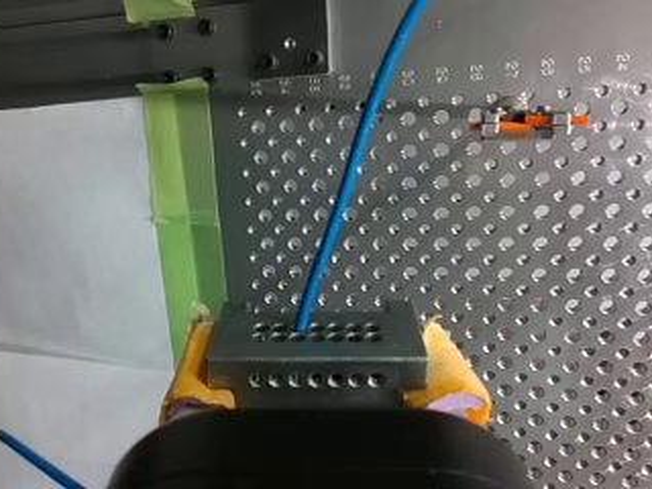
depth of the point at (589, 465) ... 0.41 m
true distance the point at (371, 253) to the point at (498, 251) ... 0.08 m
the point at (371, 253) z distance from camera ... 0.41 m
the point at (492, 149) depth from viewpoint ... 0.38 m
